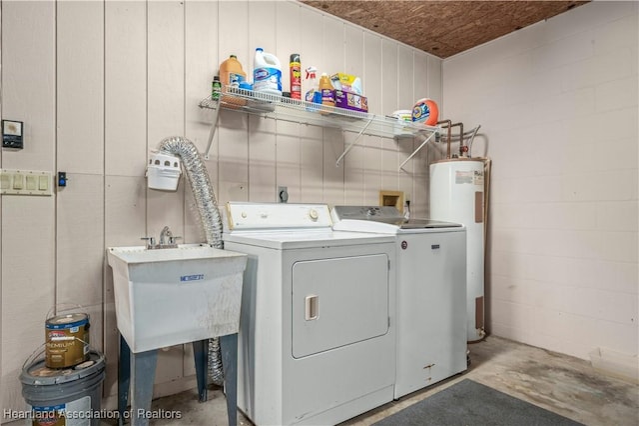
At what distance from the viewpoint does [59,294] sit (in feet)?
5.76

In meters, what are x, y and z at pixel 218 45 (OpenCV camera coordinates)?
(-0.62, -1.03, 2.21)

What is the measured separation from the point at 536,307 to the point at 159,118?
2986mm

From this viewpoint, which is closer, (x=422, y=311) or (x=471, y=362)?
(x=422, y=311)

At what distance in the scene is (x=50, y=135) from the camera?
1733 millimetres

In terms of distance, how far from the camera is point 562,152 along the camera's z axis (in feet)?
8.74

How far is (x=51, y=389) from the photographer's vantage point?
147 centimetres

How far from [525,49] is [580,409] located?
2.55 m

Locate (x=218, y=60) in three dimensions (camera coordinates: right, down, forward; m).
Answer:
(-0.62, -0.93, 2.21)

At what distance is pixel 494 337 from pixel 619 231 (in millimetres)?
1234

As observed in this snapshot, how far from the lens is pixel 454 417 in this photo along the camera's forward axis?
181 cm

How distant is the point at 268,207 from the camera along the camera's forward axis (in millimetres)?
2209

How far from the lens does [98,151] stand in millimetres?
1850

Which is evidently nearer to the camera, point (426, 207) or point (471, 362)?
point (471, 362)

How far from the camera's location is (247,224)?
207 centimetres

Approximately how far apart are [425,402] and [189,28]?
2499 mm

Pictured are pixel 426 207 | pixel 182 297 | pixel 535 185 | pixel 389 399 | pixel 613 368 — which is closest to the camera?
pixel 182 297

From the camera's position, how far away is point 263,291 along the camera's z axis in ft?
5.57

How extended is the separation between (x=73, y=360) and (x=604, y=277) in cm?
314

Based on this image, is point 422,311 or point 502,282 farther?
point 502,282

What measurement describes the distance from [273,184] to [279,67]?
0.73 m

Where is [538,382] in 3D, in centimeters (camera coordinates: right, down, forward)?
(133, 103, 218)

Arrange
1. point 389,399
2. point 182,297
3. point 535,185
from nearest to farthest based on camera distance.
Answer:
point 182,297
point 389,399
point 535,185
